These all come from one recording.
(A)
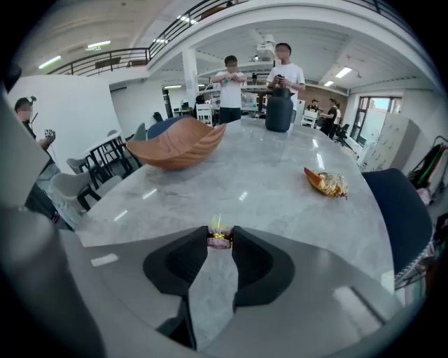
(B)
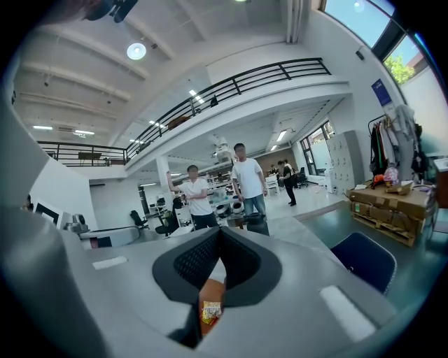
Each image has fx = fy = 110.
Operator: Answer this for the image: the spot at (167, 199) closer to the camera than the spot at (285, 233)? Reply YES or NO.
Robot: NO
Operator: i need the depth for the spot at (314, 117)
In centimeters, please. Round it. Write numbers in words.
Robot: Two hundred eighty-four centimetres
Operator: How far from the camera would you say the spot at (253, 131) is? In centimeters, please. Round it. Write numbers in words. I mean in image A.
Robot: Forty-nine centimetres
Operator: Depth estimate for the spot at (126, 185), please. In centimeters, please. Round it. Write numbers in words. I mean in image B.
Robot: Four hundred forty-two centimetres
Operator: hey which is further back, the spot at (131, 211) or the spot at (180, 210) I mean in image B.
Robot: The spot at (131, 211)
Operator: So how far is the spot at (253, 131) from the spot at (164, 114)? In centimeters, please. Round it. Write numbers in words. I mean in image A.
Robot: Six hundred forty-seven centimetres
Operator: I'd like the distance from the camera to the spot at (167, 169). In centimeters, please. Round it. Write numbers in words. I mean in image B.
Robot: Two hundred ninety-two centimetres
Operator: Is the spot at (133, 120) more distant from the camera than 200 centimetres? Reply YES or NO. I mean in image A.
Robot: YES
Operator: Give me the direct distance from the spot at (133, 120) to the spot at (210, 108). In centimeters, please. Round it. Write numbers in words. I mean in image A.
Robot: Four hundred fifty-two centimetres
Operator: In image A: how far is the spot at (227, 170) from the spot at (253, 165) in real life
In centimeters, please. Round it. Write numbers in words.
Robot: Seven centimetres
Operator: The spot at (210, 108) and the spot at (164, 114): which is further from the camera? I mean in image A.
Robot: The spot at (164, 114)
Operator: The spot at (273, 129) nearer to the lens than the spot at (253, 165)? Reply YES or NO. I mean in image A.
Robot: NO
